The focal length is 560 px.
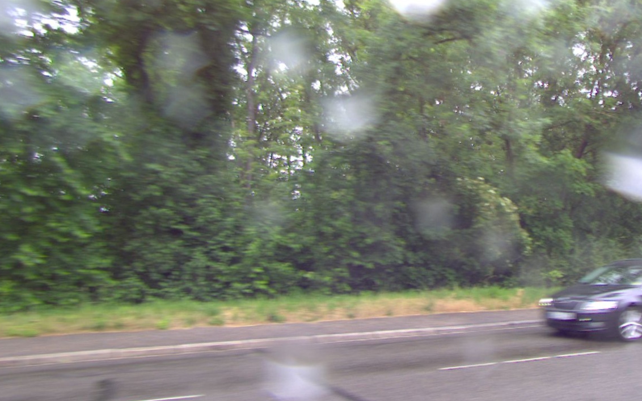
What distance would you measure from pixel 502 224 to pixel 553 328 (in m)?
8.41

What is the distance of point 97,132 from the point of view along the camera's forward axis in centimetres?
1199

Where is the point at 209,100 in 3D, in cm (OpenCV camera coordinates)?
(-264, -231, 1418)

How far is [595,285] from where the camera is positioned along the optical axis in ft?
32.2

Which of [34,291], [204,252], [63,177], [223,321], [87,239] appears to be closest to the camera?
[223,321]

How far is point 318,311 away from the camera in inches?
437

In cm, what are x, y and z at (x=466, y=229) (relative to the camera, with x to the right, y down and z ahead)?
(440, 84, 1646)

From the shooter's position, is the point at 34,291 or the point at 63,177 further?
the point at 63,177

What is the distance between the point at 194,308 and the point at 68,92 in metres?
4.99

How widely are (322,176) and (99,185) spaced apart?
5571 mm

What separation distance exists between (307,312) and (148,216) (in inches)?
195

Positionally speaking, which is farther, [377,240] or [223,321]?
[377,240]

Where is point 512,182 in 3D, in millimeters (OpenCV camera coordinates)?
(6276, -567, 17775)

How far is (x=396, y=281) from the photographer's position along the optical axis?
1510cm

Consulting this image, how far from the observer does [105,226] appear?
13.5m

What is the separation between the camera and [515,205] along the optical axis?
59.4 feet

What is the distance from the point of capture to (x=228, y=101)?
1459 centimetres

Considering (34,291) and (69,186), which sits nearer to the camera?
(34,291)

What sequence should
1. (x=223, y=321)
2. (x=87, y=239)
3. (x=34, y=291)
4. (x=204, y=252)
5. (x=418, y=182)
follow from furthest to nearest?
(x=418, y=182)
(x=204, y=252)
(x=87, y=239)
(x=34, y=291)
(x=223, y=321)

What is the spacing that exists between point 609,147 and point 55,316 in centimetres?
2036

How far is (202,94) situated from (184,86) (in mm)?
1241

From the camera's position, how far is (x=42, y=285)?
12.3m

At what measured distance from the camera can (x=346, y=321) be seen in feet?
33.2
